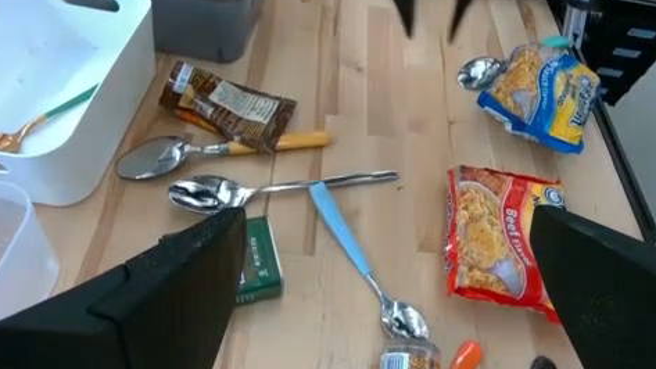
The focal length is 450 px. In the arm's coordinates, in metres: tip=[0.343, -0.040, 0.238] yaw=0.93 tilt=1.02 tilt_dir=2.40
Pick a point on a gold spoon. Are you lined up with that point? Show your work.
Gold spoon: pixel (3, 142)
Going straight down, the gripper lands: below the image
Gap right in the image ~ -0.267 m
Gap up in the image ~ 0.178 m
Image right, in the arm's axes = (cos(yaw), sin(yaw)) = (cos(0.93), sin(0.93)) = (0.598, 0.802)
Image up, in the arm's axes = (-sin(yaw), cos(yaw)) = (-0.802, 0.598)
Move = gap right * image right + gap up * image up = -0.267 * (0.598, 0.802) + 0.178 * (-0.802, 0.598) = (-0.302, -0.108) m
New position = tip + move = (0.343, -0.040) + (-0.302, -0.108) = (0.041, -0.148) m
Distance to move = sqrt((-0.302)**2 + (-0.108)**2) = 0.321 m
Lined up (within 0.02 m)? 0.321 >= 0.02, so no
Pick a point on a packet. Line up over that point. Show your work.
Packet: pixel (493, 273)
Going straight down, the gripper lands: below the image
Gap right in the image ~ 0.136 m
Gap up in the image ~ 0.083 m
Image right, in the arm's axes = (cos(yaw), sin(yaw)) = (cos(0.93), sin(0.93)) = (0.598, 0.802)
Image up, in the arm's axes = (-sin(yaw), cos(yaw)) = (-0.802, 0.598)
Move = gap right * image right + gap up * image up = 0.136 * (0.598, 0.802) + 0.083 * (-0.802, 0.598) = (0.015, 0.159) m
New position = tip + move = (0.343, -0.040) + (0.015, 0.159) = (0.358, 0.119) m
Distance to move = sqrt(0.015**2 + 0.159**2) = 0.160 m
Lined up to begin with (within 0.02 m)? 0.160 >= 0.02, so no
